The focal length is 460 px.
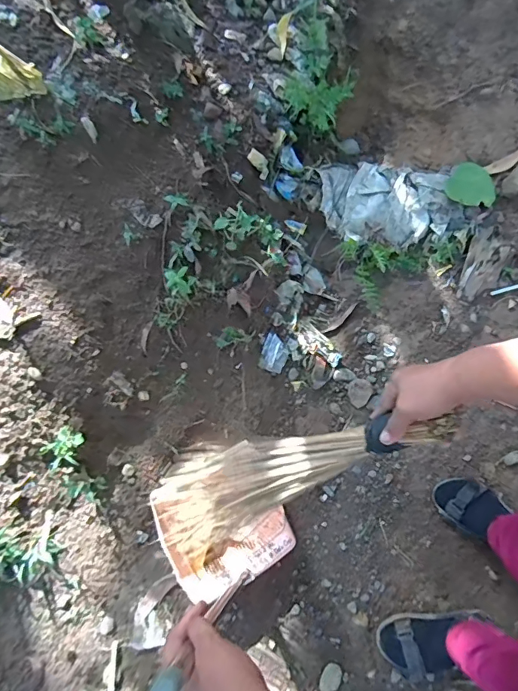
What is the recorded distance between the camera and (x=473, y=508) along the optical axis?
3.250 ft

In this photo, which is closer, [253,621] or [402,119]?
[253,621]

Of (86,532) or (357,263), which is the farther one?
(357,263)

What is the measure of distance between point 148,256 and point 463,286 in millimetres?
791

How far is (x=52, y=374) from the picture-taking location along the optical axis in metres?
1.034

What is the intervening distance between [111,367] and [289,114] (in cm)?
75.5

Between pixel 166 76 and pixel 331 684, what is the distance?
1.432 m

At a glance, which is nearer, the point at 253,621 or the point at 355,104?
the point at 253,621

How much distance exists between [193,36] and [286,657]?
1.472m

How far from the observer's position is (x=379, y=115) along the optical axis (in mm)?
1353

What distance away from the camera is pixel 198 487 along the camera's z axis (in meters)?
0.827

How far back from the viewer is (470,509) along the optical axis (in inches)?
38.90

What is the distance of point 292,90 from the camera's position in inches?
43.67

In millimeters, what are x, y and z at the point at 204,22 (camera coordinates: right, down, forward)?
(-138, -825, 1152)

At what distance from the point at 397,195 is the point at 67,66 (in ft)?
2.777

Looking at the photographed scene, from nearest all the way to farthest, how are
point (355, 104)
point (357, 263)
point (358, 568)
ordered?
point (358, 568), point (357, 263), point (355, 104)

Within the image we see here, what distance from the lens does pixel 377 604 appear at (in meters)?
1.004

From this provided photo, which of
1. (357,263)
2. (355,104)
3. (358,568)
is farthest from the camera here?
(355,104)

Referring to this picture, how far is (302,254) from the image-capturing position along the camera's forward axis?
1.266 m

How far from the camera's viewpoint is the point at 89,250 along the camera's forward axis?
1061 millimetres

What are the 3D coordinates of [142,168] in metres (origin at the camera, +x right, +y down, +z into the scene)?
(-0.273, -0.419, 1.092)

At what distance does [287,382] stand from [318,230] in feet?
1.414

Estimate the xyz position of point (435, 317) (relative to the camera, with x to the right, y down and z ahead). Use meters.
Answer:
(0.458, -0.074, 1.160)
